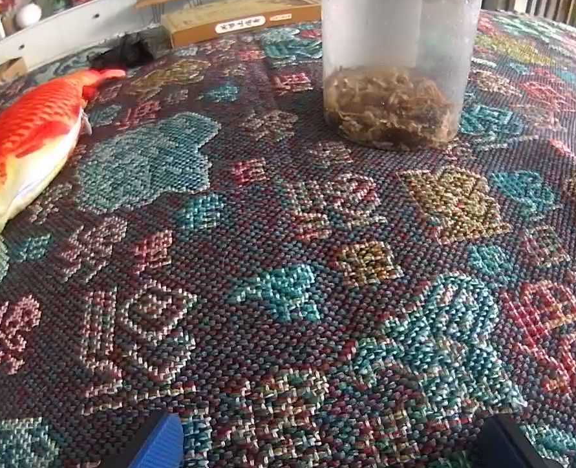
| nearest to cam (the flat cardboard box at (240, 19)|the red-orange plush fish at (9, 164)) | The red-orange plush fish |
| further back: the spot at pixel (105, 291) or the spot at pixel (432, 329) | The spot at pixel (105, 291) |
| farther of the spot at pixel (379, 280) and the spot at pixel (94, 243) | The spot at pixel (94, 243) |
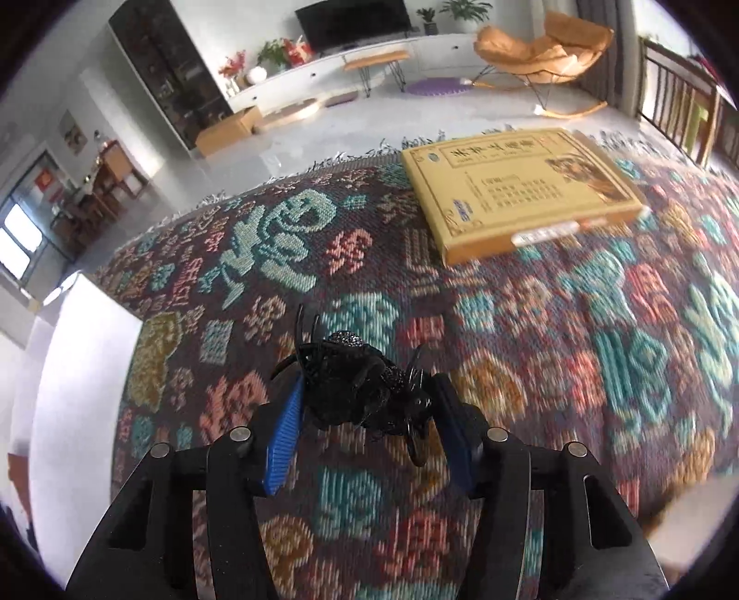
| nearest to cam (the yellow flat box at (522, 185)|the spot at pixel (242, 183)) | The yellow flat box at (522, 185) |
| further back: the spot at pixel (214, 293) or the spot at pixel (463, 81) | The spot at pixel (463, 81) |
| farther of the spot at pixel (556, 216) and the spot at pixel (431, 414) | The spot at pixel (556, 216) |
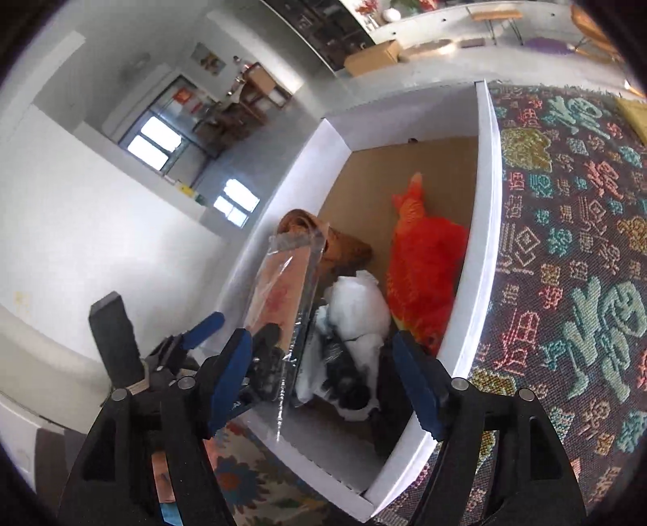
| nearest to cam (the orange plush fish at (428, 259)|the spot at pixel (426, 437)) | The spot at pixel (426, 437) |
| further back: the spot at pixel (355, 248) or the spot at pixel (157, 249) | The spot at pixel (157, 249) |
| farther of the spot at pixel (324, 137) and the spot at pixel (159, 272) | The spot at pixel (159, 272) |
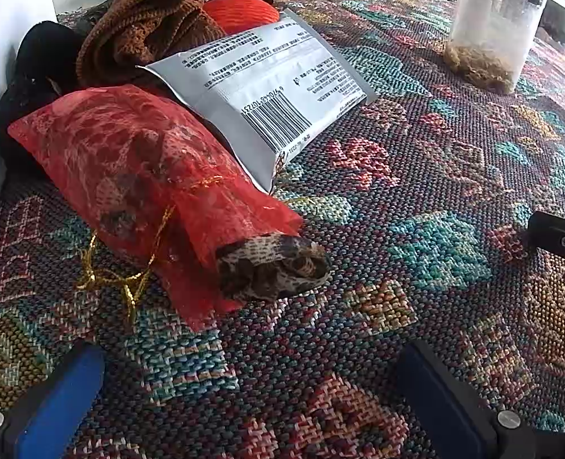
| nearest to cam (the brown knit cloth at (143, 17)|the leopard-print cloth at (272, 267)) | The leopard-print cloth |
| further back: the spot at pixel (173, 417) or the silver packet at (267, 84) | The silver packet at (267, 84) |
| farther of the spot at pixel (133, 144) and the spot at pixel (392, 72) | The spot at pixel (392, 72) |
